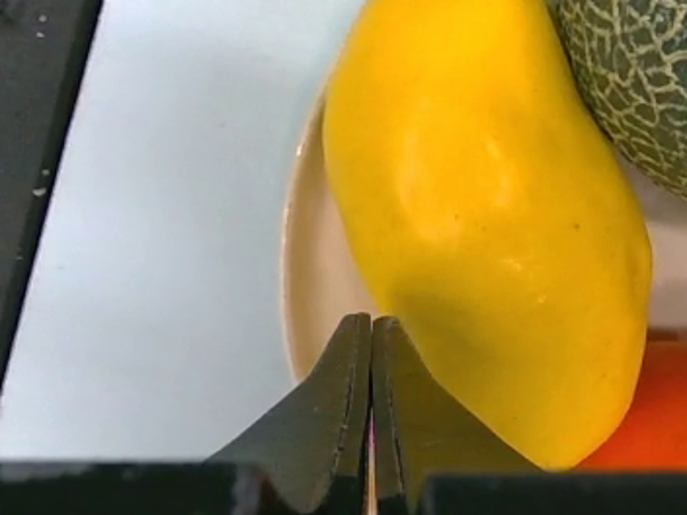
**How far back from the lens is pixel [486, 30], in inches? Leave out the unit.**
5.7

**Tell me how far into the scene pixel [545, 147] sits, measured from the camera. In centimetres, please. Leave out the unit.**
14.6

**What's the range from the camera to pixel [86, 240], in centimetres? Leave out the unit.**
18.5

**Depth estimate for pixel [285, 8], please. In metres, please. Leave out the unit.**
0.186

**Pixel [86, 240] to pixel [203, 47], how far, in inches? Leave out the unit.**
2.1

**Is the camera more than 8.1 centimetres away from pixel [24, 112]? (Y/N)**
Y.

